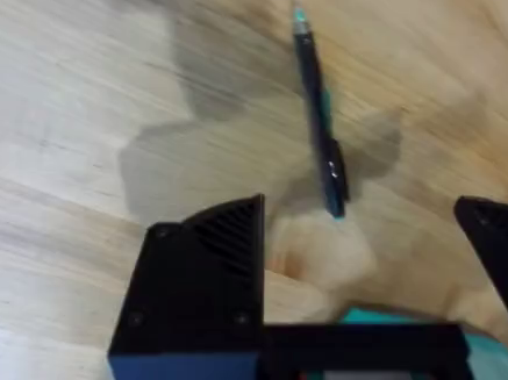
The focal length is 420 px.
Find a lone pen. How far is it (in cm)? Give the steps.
Pixel: (317, 113)
Endpoints: (296, 5), (342, 217)
Size in pixels = sqrt((342 - 296)^2 + (217 - 5)^2) = 217 px
True size: about 14.4 cm
Distance = focal length * true size / size in pixels = 420 * 14.4 / 217 = 27.9 cm
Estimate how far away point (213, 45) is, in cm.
24.4
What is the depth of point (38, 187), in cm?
23.7
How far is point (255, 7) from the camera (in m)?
0.245
